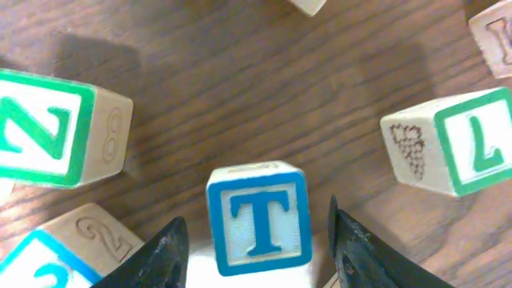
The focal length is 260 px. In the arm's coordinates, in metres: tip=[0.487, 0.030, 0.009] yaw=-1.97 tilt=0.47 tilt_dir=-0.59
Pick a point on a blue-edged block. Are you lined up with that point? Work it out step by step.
Blue-edged block: pixel (262, 243)
Where the gripper would land: (252, 237)
Gap right in the picture ≈ 0.002 m
Gap up in the picture ≈ 0.004 m
Picture right, in the arm's axes = (cos(yaw), sin(yaw)) = (cos(-1.97), sin(-1.97)) = (-0.389, -0.921)
Picture up, in the arm's axes = (-sin(yaw), cos(yaw)) = (0.921, -0.389)
Move = gap right · picture right + gap up · picture up = 0.002 · (-0.389, -0.921) + 0.004 · (0.921, -0.389) = (0.003, -0.003) m
New position = tip + move = (0.487, 0.030) + (0.003, -0.003) = (0.490, 0.027) m
Length of the move = √(0.003² + (-0.003)²) = 0.004 m
Lined up (within 0.02 m)? 0.004 < 0.02, so yes
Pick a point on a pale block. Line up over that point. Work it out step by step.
Pale block: pixel (66, 118)
Where the gripper would land: (252, 237)
Gap right in the picture ≈ -0.054 m
Gap up in the picture ≈ 0.040 m
Picture right, in the arm's axes = (cos(yaw), sin(yaw)) = (cos(-1.97), sin(-1.97)) = (-0.389, -0.921)
Picture up, in the arm's axes = (-sin(yaw), cos(yaw)) = (0.921, -0.389)
Move = gap right · picture right + gap up · picture up = -0.054 · (-0.389, -0.921) + 0.040 · (0.921, -0.389) = (0.058, 0.034) m
New position = tip + move = (0.487, 0.030) + (0.058, 0.034) = (0.545, 0.064) m
Length of the move = √(0.058² + 0.034²) = 0.067 m
Lined up before moving (within 0.02 m)? 0.067 ≥ 0.02, so no
